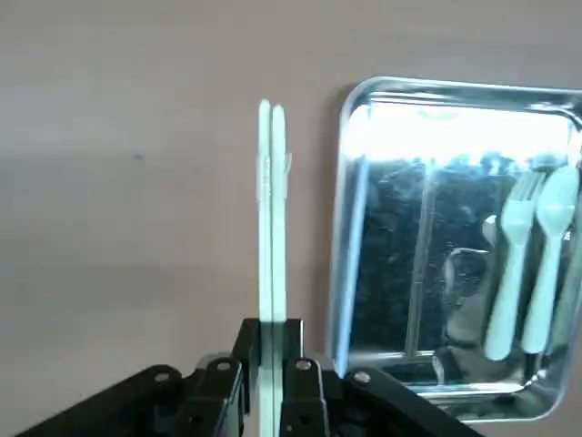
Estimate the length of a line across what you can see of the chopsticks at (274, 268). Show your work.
Actual size ≈ 1.2 cm
Edges: (258, 268), (285, 268)
Size in pixels = 285 - 258 = 27 px
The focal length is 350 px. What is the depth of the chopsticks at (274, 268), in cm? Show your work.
Distance from the camera = focal length × actual size / size in pixels = 350 × 1.2 / 27 = 15.6 cm
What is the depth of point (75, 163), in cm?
24.3
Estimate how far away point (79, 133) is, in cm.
24.0
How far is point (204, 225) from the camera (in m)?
0.259
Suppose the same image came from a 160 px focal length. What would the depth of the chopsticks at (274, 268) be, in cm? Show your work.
Distance from the camera = focal length × actual size / size in pixels = 160 × 1.2 / 27 = 7.1 cm
